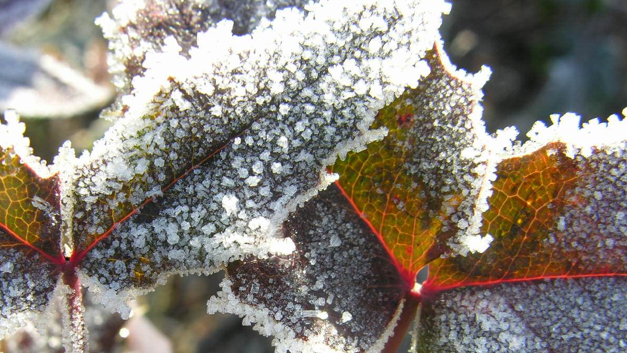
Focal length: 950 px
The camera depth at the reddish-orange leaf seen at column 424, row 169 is 9.3 cm.
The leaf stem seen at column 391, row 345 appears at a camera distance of 10.3 cm.
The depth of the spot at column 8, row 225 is 9.2 cm.
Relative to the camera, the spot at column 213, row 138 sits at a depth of 8.7 cm.
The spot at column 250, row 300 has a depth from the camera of 9.2 cm.
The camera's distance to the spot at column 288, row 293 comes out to 9.4 cm.
